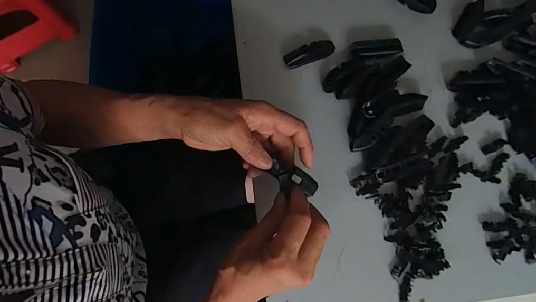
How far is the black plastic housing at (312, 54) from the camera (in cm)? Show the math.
Edges: (283, 61), (333, 44)
Physical span ≈ 7.2 cm
Apparent span = √((333 − 283)² + (61 − 44)²) = 53 px
Focal length ≈ 310 px
Depth = focal length × physical span / apparent span = 310 × 7.2 / 53 = 42.1 cm
